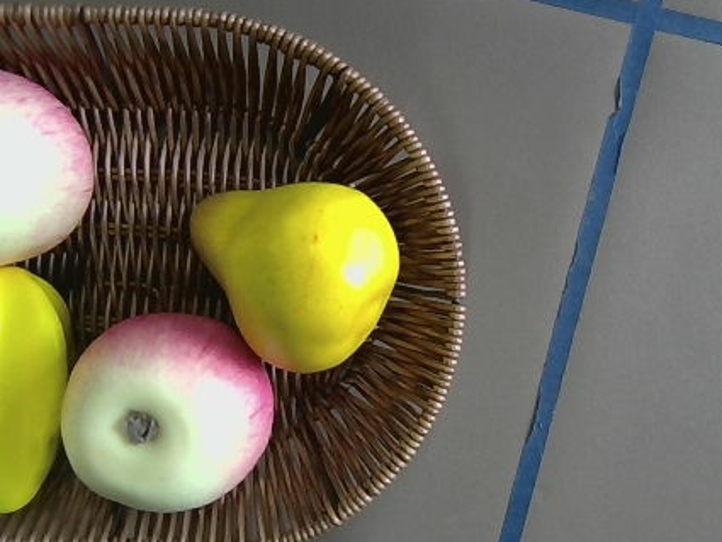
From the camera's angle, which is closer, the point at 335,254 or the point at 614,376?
the point at 335,254

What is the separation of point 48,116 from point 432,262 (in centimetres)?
16.2

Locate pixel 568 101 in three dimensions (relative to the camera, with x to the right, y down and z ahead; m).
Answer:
(0.094, -0.077, 0.349)

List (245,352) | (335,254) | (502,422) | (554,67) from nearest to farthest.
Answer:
(335,254) → (245,352) → (554,67) → (502,422)

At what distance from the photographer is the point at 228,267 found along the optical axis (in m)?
0.309

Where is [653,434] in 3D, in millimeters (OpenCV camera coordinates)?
(139, 78, 365)

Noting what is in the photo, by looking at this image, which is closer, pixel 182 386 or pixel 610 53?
pixel 182 386

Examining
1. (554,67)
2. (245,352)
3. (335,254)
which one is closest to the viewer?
(335,254)

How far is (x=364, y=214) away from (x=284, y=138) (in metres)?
0.078

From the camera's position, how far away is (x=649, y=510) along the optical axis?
369 millimetres

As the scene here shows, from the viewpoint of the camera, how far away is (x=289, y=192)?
1.007 ft

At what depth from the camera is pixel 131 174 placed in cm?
36.3

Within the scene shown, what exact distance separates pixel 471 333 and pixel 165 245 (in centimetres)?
14.6

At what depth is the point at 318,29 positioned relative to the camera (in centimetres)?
35.6

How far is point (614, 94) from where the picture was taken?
0.347 meters

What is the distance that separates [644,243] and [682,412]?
0.083 metres

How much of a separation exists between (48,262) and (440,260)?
0.181 metres

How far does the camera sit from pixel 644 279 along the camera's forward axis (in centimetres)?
35.6

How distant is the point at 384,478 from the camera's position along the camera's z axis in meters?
0.334

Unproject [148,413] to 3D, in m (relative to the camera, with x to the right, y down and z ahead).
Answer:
(-0.079, 0.053, 0.301)

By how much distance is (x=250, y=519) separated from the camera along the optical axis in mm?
351

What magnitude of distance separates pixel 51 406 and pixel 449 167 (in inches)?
7.78
